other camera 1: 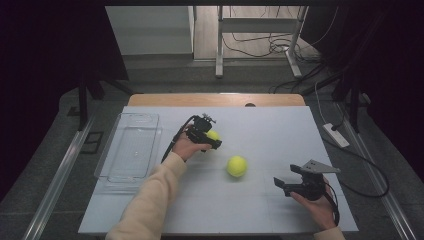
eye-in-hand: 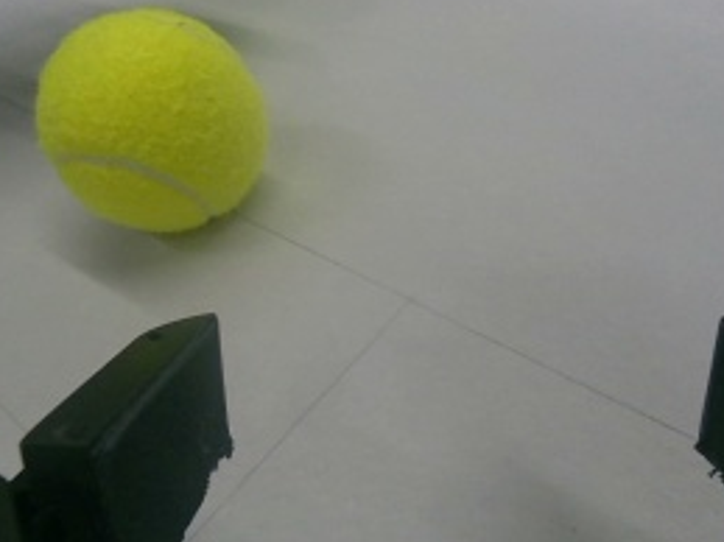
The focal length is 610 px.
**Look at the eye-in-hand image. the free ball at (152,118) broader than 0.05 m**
yes

